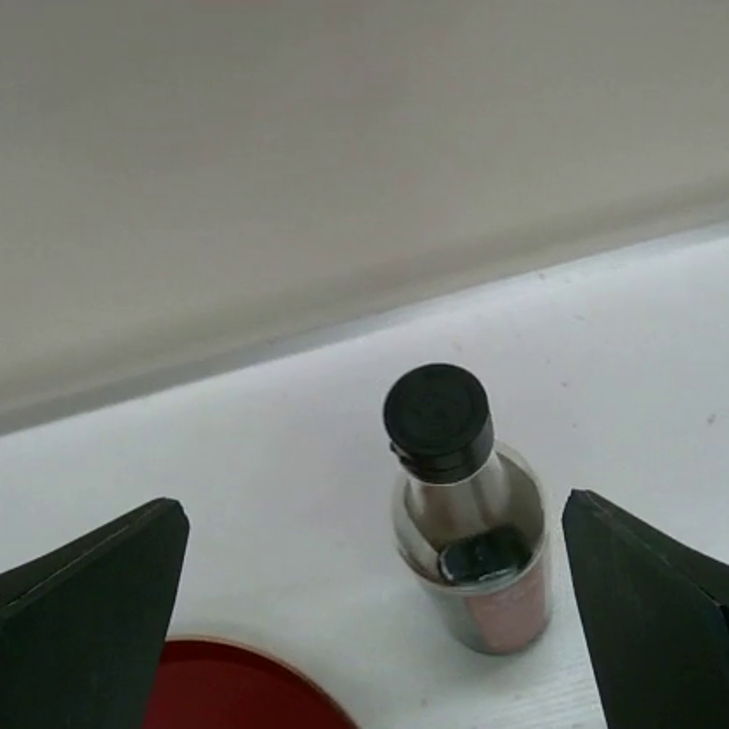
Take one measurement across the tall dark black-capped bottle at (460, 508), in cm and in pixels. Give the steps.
Real span ~ 5.8 cm
Opposite edges: (392, 516), (542, 500)
Apparent span = sqrt((542 - 392)**2 + (516 - 500)**2) = 151 px
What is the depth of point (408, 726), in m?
0.391
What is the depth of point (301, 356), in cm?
53.3
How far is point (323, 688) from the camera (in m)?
0.410
